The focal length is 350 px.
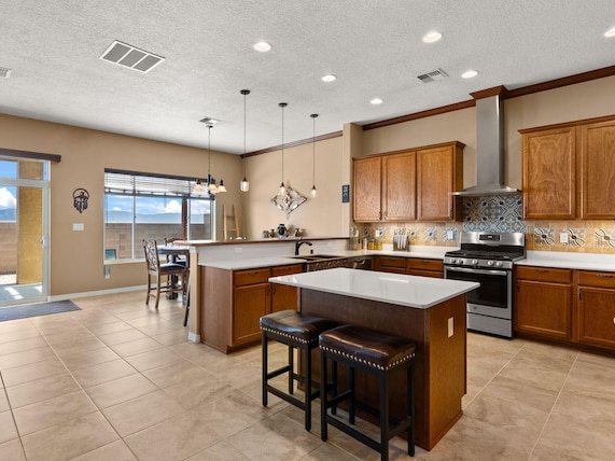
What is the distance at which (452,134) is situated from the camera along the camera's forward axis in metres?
5.24

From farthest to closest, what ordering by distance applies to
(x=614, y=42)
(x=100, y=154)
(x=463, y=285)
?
(x=100, y=154), (x=614, y=42), (x=463, y=285)

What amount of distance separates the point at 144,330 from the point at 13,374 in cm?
141

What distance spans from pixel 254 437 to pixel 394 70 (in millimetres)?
3828

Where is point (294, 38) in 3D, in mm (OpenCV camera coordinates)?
(-124, -1786, 3283)

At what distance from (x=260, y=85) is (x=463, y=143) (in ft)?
9.58

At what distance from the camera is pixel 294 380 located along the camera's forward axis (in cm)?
289

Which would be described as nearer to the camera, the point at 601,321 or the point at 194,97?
the point at 601,321

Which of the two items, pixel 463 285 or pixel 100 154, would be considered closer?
pixel 463 285

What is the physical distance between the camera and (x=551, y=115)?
4.42 m

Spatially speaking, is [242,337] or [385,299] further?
[242,337]

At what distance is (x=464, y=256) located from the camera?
4475mm

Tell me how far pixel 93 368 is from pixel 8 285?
4909 mm

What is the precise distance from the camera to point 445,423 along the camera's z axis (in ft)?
7.47

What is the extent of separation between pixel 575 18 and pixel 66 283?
752cm

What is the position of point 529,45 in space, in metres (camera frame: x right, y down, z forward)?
(2.13, -1.78, 3.49)

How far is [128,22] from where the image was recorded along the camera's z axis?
9.65 ft

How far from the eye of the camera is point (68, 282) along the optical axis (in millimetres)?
5966

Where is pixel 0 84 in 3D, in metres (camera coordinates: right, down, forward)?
(-3.78, -1.80, 4.21)

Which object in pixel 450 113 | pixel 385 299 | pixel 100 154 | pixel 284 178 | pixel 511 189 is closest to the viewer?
pixel 385 299

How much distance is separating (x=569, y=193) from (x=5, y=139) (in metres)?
7.77

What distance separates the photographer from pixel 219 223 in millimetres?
8268

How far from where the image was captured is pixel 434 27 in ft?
10.4
